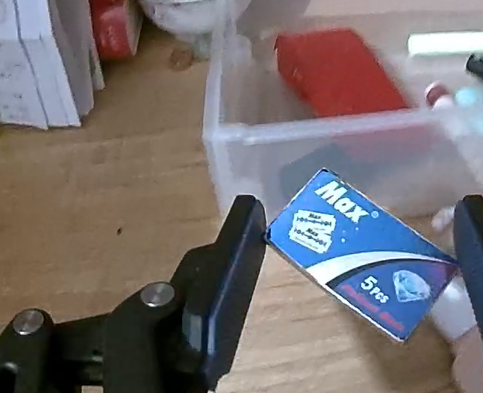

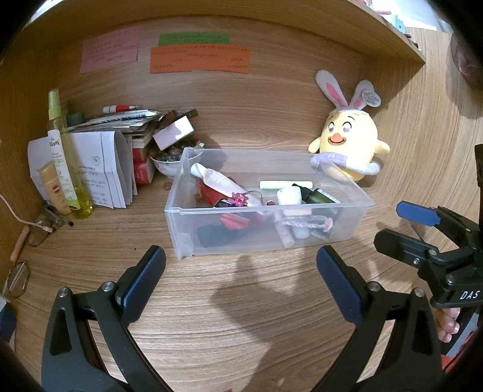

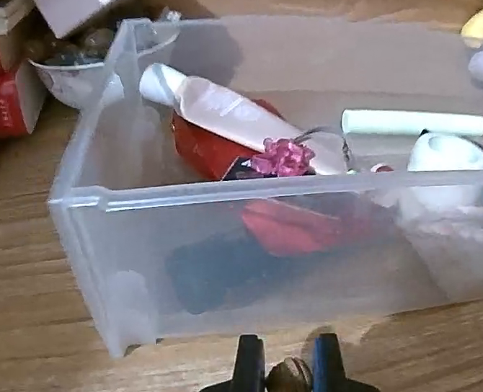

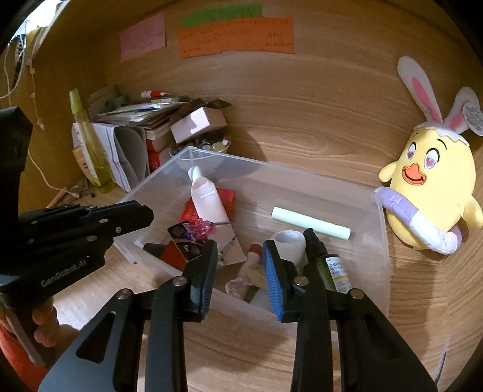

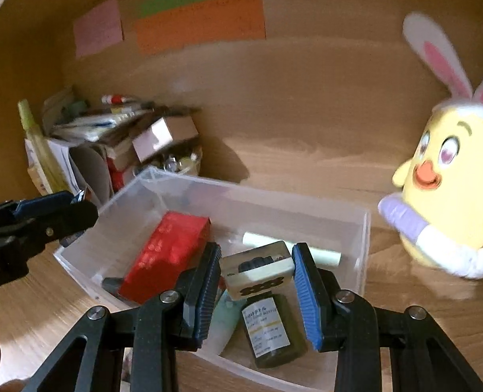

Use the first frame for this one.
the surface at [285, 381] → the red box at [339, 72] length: 17.5 centimetres
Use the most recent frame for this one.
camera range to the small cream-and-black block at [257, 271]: 11.3 centimetres
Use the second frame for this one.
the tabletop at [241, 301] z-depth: 16.9 centimetres
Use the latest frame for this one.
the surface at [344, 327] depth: 6.4 centimetres
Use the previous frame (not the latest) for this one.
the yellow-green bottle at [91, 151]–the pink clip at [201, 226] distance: 26.9 centimetres
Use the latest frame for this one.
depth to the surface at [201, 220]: 28.0 centimetres
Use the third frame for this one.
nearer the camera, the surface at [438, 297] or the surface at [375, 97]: The surface at [438, 297]
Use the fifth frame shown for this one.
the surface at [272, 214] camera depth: 25.2 centimetres
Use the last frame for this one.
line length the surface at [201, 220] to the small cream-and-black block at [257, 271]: 17.5 centimetres
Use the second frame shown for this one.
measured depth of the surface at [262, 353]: 12.2 centimetres
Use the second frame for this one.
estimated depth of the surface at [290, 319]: 15.2 centimetres
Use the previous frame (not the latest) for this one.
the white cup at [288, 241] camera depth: 18.3 centimetres
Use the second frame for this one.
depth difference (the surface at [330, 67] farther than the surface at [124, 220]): 10.2 centimetres
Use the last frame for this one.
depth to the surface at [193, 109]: 35.7 centimetres
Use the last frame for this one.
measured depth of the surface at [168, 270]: 22.8 centimetres
